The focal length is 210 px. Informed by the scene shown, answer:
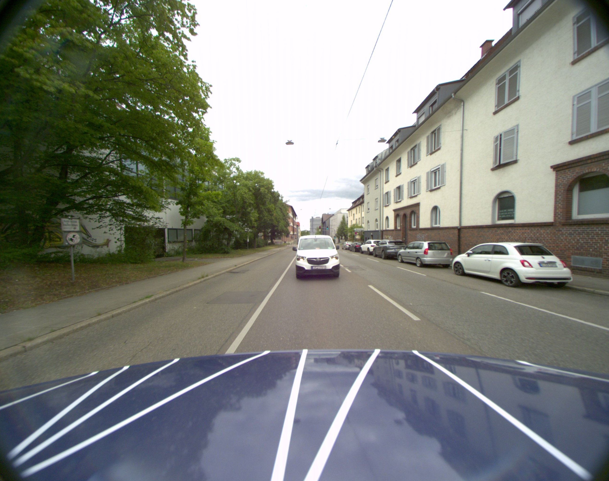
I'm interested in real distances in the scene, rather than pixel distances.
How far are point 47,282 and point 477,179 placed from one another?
2038cm

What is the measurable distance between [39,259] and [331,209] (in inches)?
1668

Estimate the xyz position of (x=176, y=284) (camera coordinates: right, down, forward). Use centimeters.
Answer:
(-500, 159, 829)

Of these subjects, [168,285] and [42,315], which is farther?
[168,285]

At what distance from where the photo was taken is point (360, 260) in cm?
1763

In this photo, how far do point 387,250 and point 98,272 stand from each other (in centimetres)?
1683

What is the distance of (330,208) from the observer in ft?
153

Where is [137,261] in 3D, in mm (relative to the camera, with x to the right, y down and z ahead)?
(-9365, 1053, 11887)

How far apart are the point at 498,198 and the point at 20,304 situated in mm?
19161

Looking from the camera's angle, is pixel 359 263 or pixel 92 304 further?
pixel 359 263

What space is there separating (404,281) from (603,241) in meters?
6.87

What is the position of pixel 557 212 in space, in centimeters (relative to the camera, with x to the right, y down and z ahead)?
(1052, -126, 894)

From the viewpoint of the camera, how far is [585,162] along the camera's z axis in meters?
7.89

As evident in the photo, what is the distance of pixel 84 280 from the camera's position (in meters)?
7.33

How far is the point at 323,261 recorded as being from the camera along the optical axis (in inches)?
347

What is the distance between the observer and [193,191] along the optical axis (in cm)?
1257

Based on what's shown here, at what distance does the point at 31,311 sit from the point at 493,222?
18.6m

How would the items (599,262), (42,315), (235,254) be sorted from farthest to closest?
(235,254)
(599,262)
(42,315)

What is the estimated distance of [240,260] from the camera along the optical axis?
58.4 ft

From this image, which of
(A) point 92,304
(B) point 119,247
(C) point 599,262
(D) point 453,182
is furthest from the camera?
(D) point 453,182

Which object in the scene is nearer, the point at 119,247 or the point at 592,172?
the point at 592,172

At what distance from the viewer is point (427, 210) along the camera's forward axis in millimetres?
18650

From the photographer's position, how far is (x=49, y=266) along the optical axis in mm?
8362
